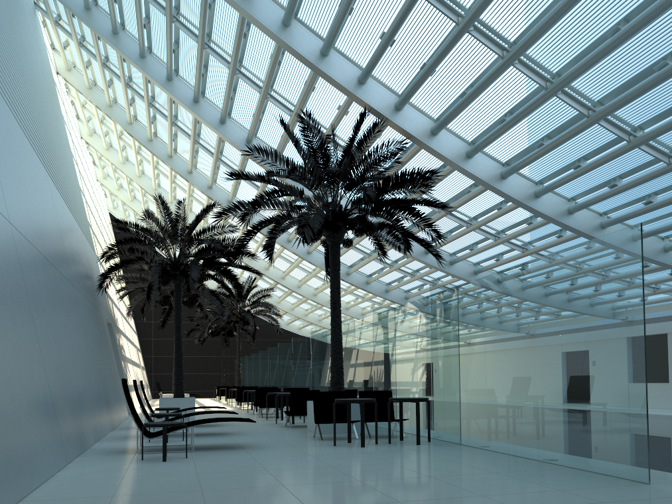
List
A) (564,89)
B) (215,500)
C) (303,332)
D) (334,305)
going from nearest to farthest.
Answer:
(215,500)
(564,89)
(334,305)
(303,332)

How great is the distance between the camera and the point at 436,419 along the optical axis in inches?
359

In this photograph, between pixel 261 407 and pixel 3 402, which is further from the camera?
pixel 261 407

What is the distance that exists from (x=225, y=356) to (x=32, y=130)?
30508mm

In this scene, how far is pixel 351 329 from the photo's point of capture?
14977 mm

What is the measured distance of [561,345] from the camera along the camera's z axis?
701 centimetres

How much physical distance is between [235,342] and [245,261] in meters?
13.1

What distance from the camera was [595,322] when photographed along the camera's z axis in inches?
256

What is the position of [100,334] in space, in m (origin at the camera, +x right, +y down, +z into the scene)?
(-6.40, 2.23, 15.57)

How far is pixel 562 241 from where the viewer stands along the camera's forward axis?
15.7m

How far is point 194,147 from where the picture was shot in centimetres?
2188

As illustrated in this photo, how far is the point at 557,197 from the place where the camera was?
14092 mm

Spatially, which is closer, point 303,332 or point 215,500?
point 215,500

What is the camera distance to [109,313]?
20.5 meters

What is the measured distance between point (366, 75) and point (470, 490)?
9.71 m

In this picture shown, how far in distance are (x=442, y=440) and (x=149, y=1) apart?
12971 millimetres

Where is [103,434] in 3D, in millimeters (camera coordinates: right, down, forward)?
(-4744, 3684, 11326)

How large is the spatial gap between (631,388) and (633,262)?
51.4 inches

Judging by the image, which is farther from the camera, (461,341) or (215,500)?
(461,341)

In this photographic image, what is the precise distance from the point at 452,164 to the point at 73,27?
544 inches

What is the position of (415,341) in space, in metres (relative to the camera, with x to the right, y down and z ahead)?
(1.56, 1.73, 11.22)

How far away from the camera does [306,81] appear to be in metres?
14.4

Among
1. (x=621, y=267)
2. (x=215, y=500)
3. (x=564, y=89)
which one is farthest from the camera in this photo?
(x=564, y=89)
